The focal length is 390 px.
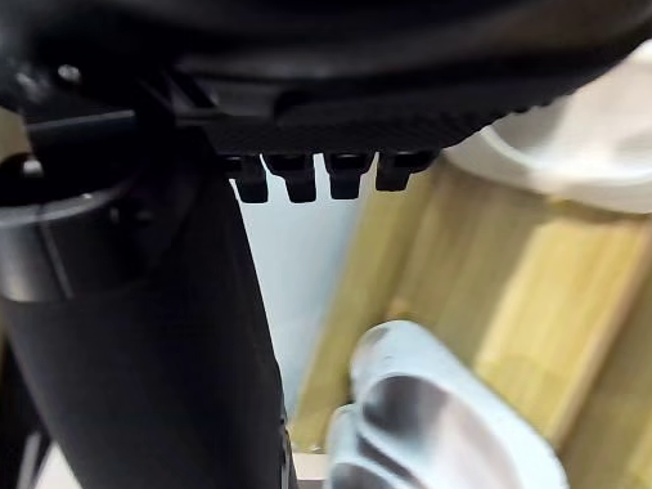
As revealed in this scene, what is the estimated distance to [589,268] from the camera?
25.4 cm

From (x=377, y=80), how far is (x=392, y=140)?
24 millimetres

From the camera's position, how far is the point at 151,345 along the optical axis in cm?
4.9

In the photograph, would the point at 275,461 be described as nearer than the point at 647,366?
Yes

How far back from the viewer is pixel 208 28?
42 millimetres

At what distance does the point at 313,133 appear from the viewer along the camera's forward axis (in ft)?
0.21

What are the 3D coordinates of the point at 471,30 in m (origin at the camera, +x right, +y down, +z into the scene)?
(0.016, -0.023, 0.043)

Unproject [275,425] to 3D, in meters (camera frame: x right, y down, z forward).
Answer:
(-0.010, 0.035, 0.073)

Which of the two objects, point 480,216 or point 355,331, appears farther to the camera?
point 355,331

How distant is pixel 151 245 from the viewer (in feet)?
0.15

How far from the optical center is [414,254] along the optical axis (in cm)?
40.5

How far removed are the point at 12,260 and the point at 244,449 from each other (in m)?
0.04

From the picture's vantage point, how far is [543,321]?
0.27m

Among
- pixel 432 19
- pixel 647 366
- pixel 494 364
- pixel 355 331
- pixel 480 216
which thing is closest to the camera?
pixel 432 19

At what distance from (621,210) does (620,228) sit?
0.068ft

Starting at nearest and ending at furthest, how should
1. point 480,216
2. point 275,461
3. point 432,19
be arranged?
point 432,19 < point 275,461 < point 480,216

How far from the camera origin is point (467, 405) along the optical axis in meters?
0.27

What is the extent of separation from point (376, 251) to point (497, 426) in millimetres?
186

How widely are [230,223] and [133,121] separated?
0.02 m

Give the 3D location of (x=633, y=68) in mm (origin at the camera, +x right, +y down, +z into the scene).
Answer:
(172, -98, 227)

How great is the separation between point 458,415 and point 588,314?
0.11 m

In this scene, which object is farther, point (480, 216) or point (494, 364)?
point (480, 216)

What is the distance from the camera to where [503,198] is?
329mm
